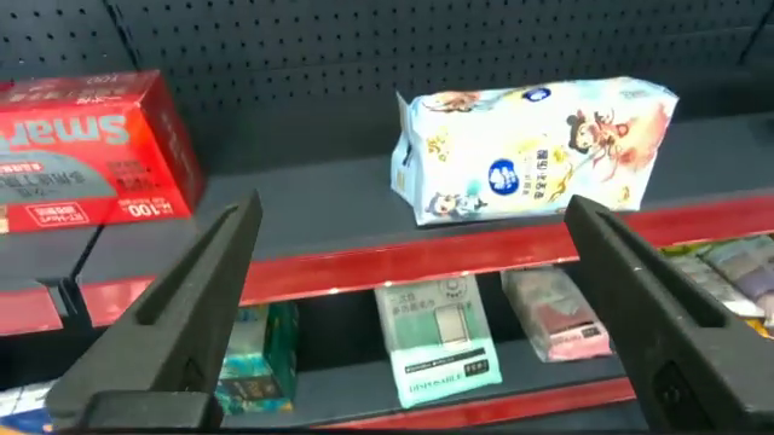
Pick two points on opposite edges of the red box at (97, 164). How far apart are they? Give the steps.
Physical size ≈ 13.5 cm
Edges: (90, 76), (103, 223)
Apparent size = √((103 - 90)² + (223 - 76)²) = 148 px
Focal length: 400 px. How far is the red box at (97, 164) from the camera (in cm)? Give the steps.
Distance = focal length · physical size / apparent size = 400 · 13.5 / 148 = 36.5 cm
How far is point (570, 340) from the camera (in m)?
0.690
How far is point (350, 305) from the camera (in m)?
0.771
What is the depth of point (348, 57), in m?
0.528
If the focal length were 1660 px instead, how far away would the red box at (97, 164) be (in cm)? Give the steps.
Distance = focal length · physical size / apparent size = 1660 · 13.5 / 148 = 151.4 cm
